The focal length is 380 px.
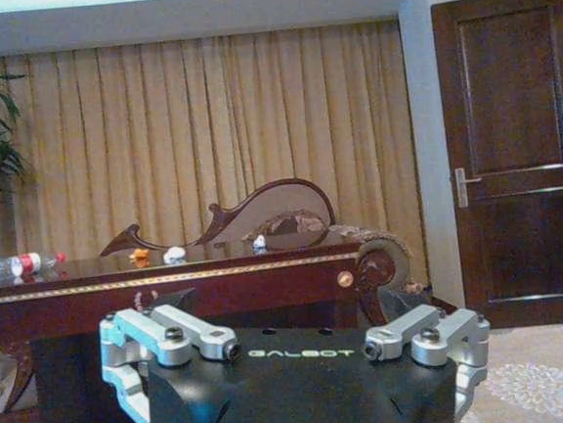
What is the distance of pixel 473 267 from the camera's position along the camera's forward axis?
7.697 ft

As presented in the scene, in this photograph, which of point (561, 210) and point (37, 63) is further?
point (37, 63)

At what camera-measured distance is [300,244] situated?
1.140m

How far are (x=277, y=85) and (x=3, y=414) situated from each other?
273.3 centimetres

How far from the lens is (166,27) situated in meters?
2.744

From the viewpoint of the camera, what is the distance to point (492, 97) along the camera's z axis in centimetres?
229.6

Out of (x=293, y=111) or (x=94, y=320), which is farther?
(x=293, y=111)

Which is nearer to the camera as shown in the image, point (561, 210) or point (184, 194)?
point (561, 210)

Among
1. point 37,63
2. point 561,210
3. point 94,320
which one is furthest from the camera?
point 37,63

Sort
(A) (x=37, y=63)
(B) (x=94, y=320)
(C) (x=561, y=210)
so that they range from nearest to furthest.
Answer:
(B) (x=94, y=320) → (C) (x=561, y=210) → (A) (x=37, y=63)

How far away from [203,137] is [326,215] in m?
1.206

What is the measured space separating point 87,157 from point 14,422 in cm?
196.6

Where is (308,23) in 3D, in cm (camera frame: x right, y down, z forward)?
(21.1, -148.7, 299.7)

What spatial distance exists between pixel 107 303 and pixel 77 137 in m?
2.461

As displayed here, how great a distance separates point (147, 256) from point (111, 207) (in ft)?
6.695

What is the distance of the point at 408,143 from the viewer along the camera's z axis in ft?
10.701

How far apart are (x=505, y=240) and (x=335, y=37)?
206.2cm

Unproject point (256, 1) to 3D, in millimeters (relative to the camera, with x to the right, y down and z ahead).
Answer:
(-166, -1392, 2503)

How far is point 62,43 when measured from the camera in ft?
9.076

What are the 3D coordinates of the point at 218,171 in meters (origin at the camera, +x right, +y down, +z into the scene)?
(-0.511, -0.321, 3.081)

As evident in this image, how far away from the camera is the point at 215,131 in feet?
10.061

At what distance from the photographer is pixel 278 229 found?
2343 mm

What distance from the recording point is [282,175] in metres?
3.170
